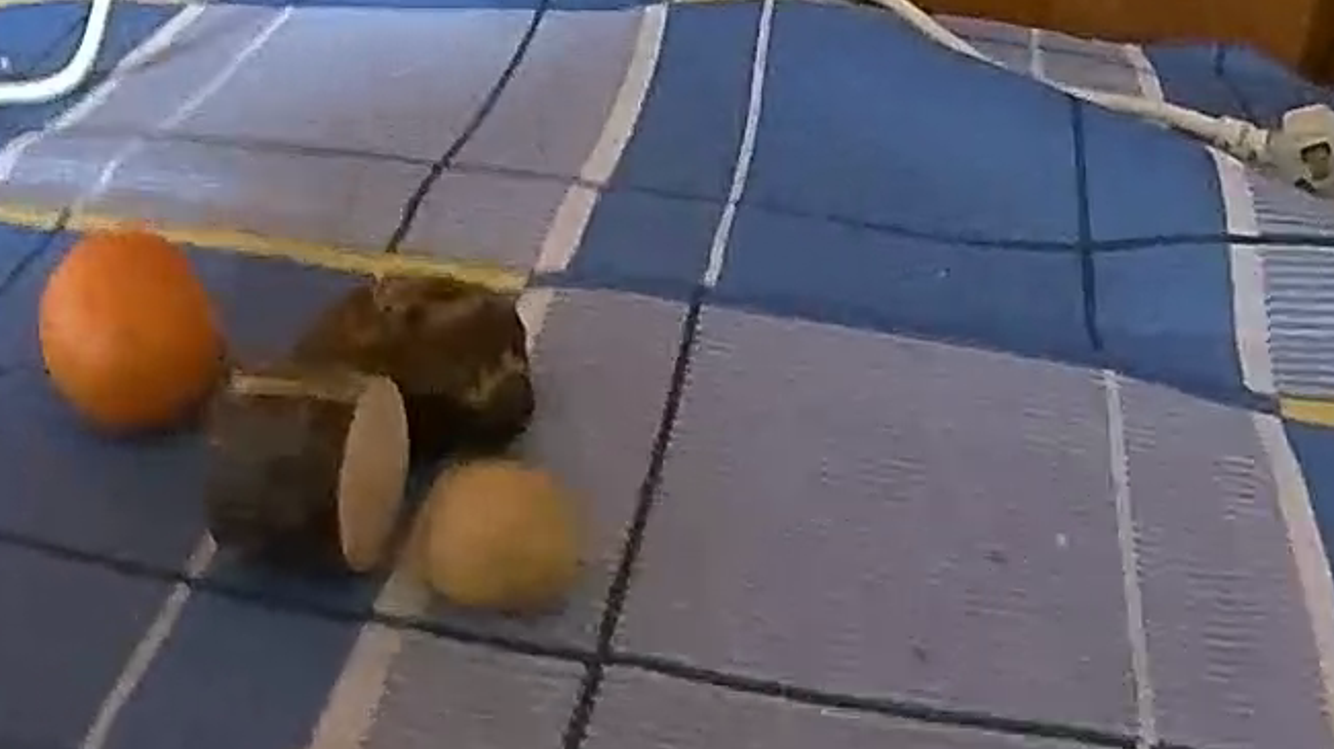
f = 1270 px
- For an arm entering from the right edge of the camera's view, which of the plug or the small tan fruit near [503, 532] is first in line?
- the plug
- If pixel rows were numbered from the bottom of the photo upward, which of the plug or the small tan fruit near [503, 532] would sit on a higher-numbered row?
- the plug
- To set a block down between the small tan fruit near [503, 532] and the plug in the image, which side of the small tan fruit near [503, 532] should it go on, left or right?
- right
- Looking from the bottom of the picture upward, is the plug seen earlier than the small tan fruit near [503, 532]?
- no
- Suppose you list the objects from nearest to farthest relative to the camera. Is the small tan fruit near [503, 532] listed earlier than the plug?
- yes
